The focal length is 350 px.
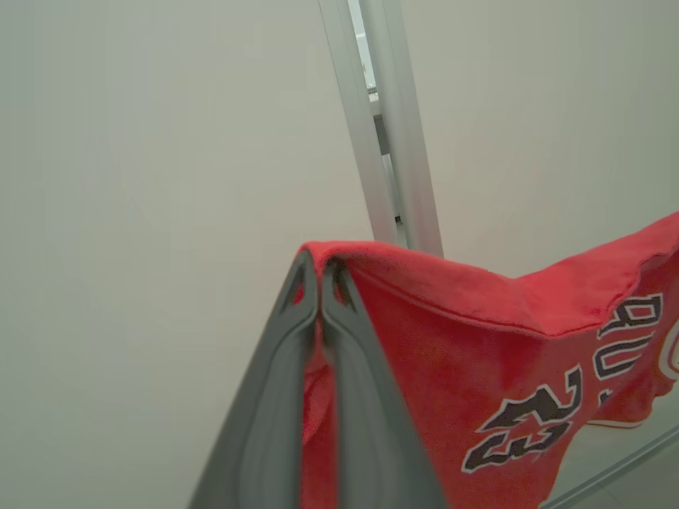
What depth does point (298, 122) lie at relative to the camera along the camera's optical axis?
342 millimetres

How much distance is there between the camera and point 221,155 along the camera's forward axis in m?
0.324

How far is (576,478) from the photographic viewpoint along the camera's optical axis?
56.0cm

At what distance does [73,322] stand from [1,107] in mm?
202

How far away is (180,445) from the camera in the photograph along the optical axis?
1.195ft

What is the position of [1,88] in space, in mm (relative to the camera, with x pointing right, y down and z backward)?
(-287, -142, -253)

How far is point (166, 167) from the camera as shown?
1.017 feet

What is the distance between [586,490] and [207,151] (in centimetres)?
71.7

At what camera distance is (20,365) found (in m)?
0.299

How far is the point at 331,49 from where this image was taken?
33.8 centimetres

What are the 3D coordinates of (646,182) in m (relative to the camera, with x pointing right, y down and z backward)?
(0.420, -0.100, -0.497)

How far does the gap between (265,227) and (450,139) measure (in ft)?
0.756

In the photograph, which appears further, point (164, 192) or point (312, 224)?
point (312, 224)

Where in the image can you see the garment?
[491, 353]

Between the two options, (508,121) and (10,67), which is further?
(508,121)

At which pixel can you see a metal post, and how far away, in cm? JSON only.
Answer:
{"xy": [392, 142], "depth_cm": 38.3}

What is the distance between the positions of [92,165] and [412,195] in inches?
12.84

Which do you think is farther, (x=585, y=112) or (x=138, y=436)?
(x=585, y=112)

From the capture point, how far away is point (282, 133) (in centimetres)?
33.9
